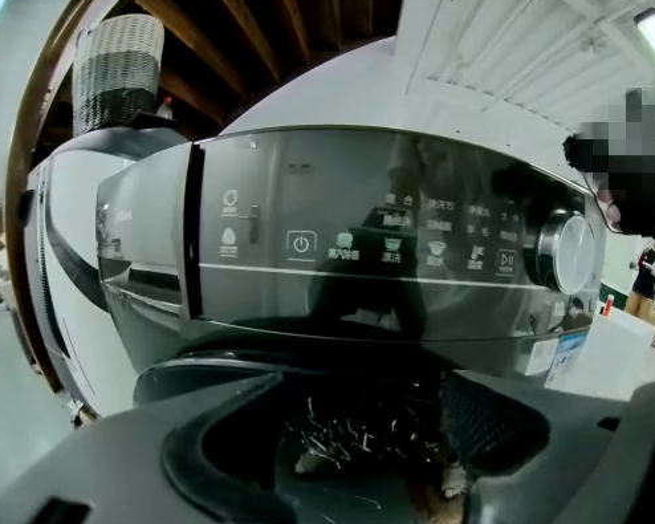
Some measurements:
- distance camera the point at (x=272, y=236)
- About 5.0 inches
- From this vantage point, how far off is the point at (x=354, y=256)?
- About 4.8 inches
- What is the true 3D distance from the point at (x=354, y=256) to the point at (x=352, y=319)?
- About 1.6 inches
